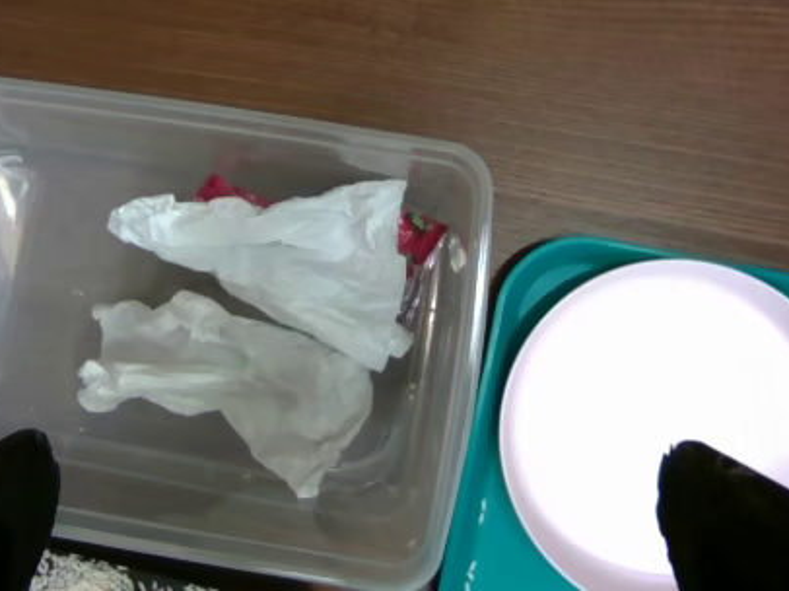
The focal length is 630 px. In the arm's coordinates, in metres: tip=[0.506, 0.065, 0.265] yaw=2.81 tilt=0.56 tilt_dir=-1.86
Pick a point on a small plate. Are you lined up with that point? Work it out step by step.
Small plate: pixel (677, 356)
Where the gripper would land: (371, 357)
Offset right in the picture ≈ 0.168 m
Offset up in the picture ≈ -0.002 m
Picture right, in the arm's axes = (cos(yaw), sin(yaw)) = (cos(2.81), sin(2.81)) = (-0.946, 0.326)
Picture up, in the arm's axes = (-sin(yaw), cos(yaw)) = (-0.326, -0.946)
Move = offset right * picture right + offset up * picture up = 0.168 * (-0.946, 0.326) + (-0.002) * (-0.326, -0.946) = (-0.158, 0.057) m
Target = tip + move = (0.506, 0.065) + (-0.158, 0.057) = (0.348, 0.122) m
Length of the move = sqrt((-0.158)^2 + 0.057^2) = 0.168 m
Lined up (within 0.02 m)? 0.168 >= 0.02, so no
